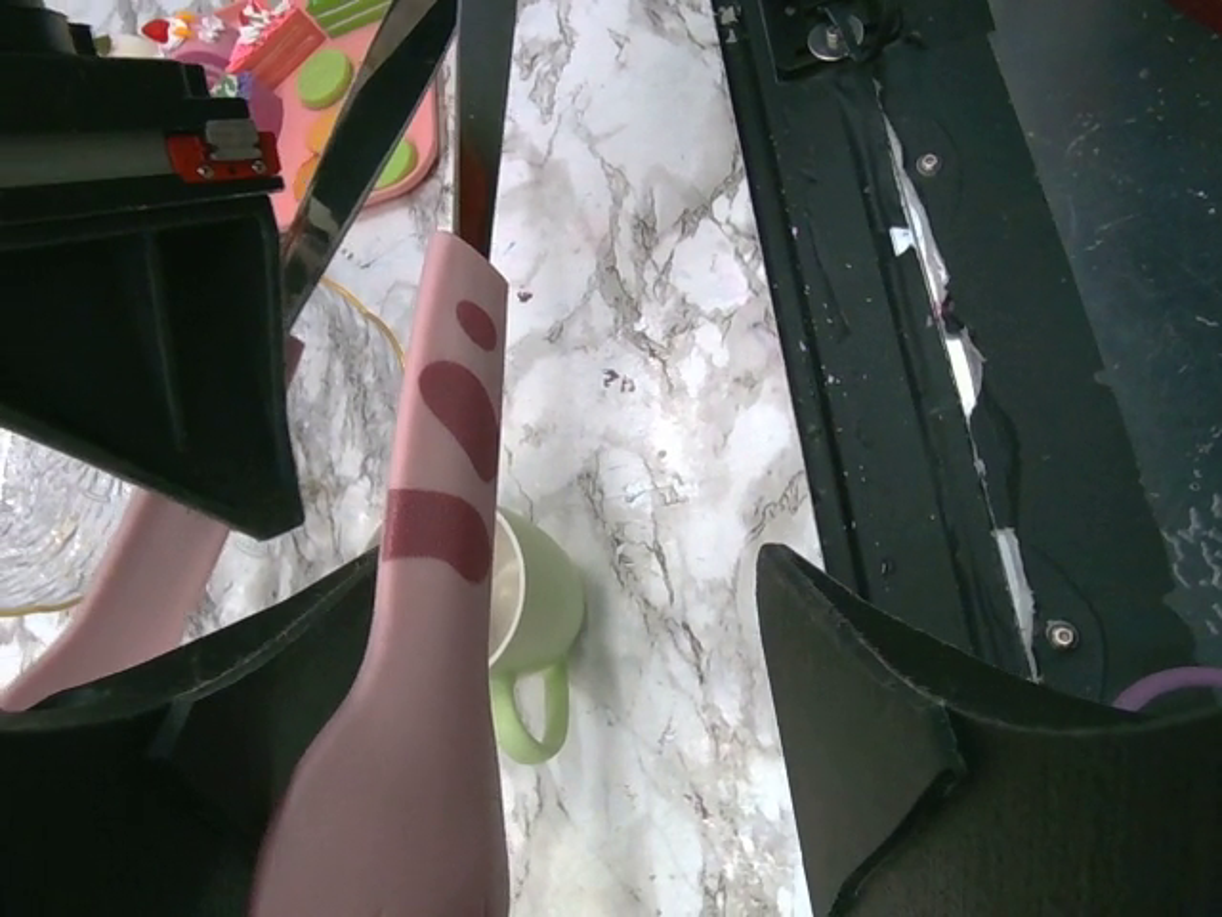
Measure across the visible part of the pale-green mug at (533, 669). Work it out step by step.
True size: about 9.8 cm
Edge pixels: (529, 763), (541, 530)
Size in pixels = sqrt((541 - 529)^2 + (763 - 530)^2) = 233 px
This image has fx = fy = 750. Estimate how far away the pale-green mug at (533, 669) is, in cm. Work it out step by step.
Depth = focal length * true size / size in pixels = 750 * 9.8 / 233 = 31.5 cm
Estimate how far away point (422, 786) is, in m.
0.080
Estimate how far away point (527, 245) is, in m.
0.454
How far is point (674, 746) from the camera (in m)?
0.357
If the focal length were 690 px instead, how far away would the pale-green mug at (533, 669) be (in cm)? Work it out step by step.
Depth = focal length * true size / size in pixels = 690 * 9.8 / 233 = 29.0 cm
